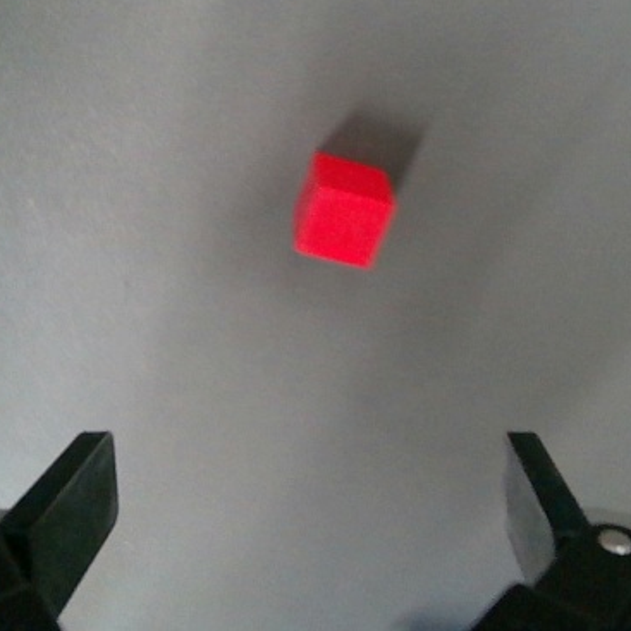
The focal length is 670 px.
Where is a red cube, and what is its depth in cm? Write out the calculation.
Location: (348, 203)
Edge pixels: (330, 260), (358, 164)
Apparent size = sqrt((358 - 330)^2 + (260 - 164)^2) = 100 px
True size ≈ 4.5 cm
Distance = focal length * true size / apparent size = 670 * 4.5 / 100 = 30.1 cm
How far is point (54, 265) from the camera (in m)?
0.330
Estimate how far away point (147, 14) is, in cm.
27.1
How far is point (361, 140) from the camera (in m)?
0.307
